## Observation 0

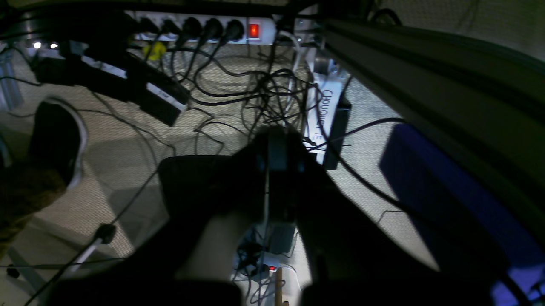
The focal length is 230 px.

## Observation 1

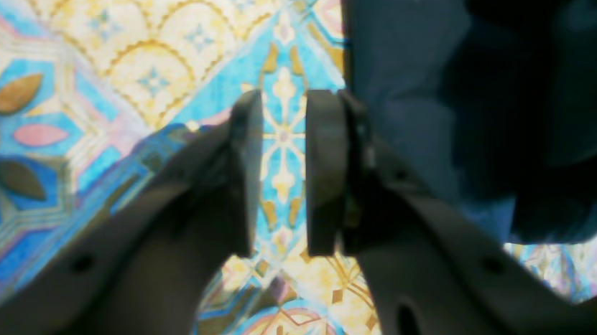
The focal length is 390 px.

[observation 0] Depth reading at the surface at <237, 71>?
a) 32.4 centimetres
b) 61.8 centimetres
b
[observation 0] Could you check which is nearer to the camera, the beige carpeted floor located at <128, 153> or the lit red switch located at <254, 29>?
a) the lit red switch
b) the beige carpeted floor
a
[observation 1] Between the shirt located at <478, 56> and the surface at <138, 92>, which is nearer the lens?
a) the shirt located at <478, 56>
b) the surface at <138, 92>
b
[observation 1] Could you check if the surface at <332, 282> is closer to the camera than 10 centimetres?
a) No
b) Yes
a
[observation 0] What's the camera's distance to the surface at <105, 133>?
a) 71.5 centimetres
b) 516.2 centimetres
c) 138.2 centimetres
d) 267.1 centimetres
a
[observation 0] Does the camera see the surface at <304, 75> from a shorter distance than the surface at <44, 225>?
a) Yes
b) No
a
